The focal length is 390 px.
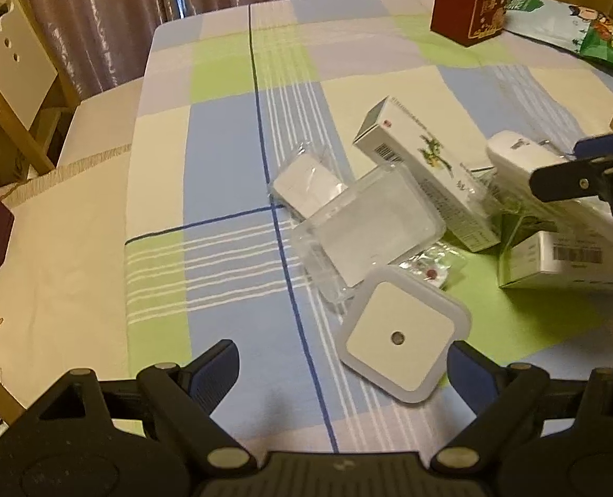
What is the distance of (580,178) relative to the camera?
15.0cm

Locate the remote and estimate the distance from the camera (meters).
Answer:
(519,152), 0.196 meters

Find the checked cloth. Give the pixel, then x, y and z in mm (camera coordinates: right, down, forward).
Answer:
[226,168], at (-71, -71, 337)

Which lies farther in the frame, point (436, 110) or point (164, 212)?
point (436, 110)

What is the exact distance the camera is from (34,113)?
78.2cm

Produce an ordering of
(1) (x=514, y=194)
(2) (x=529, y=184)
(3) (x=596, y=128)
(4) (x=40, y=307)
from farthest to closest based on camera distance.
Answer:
(4) (x=40, y=307) → (3) (x=596, y=128) → (1) (x=514, y=194) → (2) (x=529, y=184)

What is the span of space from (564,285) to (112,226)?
66.9 centimetres

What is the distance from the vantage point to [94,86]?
4.301ft

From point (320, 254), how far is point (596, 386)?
21.3cm

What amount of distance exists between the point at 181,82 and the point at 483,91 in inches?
13.95

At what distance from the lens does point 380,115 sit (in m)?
0.224

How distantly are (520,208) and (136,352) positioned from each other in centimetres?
27.0

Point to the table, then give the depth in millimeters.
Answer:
(580,95), 393 millimeters

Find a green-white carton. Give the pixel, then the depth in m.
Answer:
(588,257), 0.185 m

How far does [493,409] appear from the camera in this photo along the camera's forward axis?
0.234 ft

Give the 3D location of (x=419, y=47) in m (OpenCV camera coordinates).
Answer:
(0.142, -0.264, 0.448)

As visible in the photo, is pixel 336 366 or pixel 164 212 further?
pixel 164 212

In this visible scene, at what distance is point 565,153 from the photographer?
1.062 ft

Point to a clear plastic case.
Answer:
(373,226)

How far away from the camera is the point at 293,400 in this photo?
0.222 m

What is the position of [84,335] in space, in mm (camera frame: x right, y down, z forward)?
(-346, 132, 529)

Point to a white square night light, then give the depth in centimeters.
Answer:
(404, 336), 19.9 centimeters

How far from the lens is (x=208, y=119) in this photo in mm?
377
